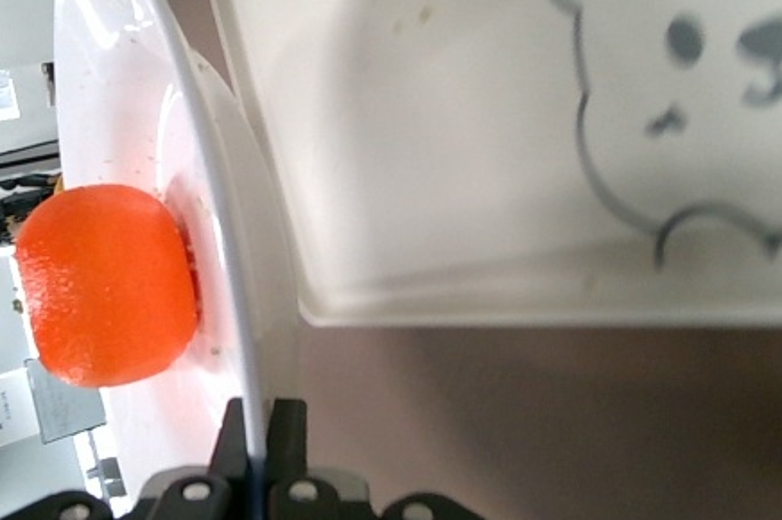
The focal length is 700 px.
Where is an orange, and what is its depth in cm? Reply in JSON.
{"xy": [103, 257], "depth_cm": 21.9}
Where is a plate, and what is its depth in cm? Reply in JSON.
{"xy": [151, 122], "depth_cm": 25.1}
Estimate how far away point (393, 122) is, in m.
0.28
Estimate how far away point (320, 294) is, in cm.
39.8
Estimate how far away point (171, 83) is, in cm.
23.1
